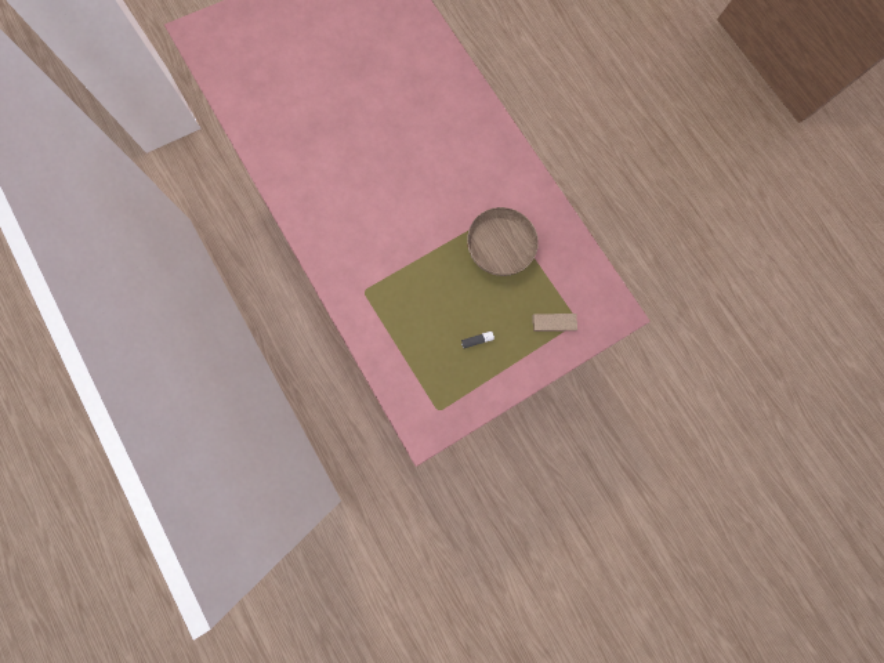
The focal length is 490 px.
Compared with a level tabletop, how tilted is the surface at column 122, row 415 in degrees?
roughly 90 deg
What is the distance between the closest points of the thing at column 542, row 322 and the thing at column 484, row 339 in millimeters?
roughly 87 mm
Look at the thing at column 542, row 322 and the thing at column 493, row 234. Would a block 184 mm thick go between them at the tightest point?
no
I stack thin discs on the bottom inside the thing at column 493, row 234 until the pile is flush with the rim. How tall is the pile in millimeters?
roughly 30 mm
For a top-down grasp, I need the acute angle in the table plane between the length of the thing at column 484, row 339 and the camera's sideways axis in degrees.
roughly 18 deg
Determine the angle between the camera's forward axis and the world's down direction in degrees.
roughly 13 deg
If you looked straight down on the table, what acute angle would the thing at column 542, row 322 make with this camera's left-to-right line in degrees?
roughly 1 deg
